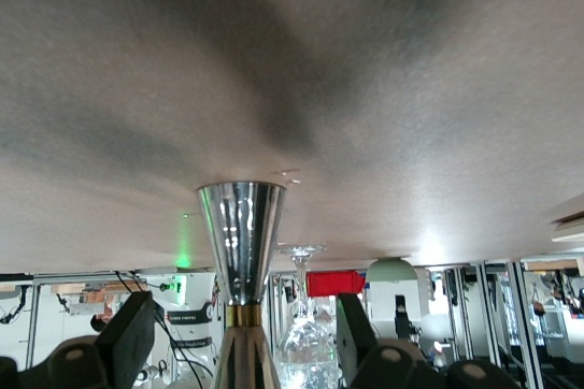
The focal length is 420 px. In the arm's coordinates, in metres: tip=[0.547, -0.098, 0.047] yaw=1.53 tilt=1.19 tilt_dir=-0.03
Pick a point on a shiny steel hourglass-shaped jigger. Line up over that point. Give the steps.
Shiny steel hourglass-shaped jigger: at (239, 261)
Where the gripper would land: (243, 324)
Gap right in the image ~ 0.000 m
Gap up in the image ~ 0.007 m
Image right, in the arm's axes = (cos(yaw), sin(yaw)) = (cos(1.53), sin(1.53)) = (0.041, 0.999)
Image up, in the arm's axes = (-sin(yaw), cos(yaw)) = (-0.999, 0.041)
Move = gap right * image right + gap up * image up = 0.000 * (0.041, 0.999) + 0.007 * (-0.999, 0.041) = (-0.007, 0.000) m
New position = tip + move = (0.547, -0.098) + (-0.007, 0.000) = (0.540, -0.098) m
Distance to move = sqrt((-0.007)**2 + 0.000**2) = 0.007 m
Lined up before the move (within 0.02 m)? 0.007 < 0.02, so yes
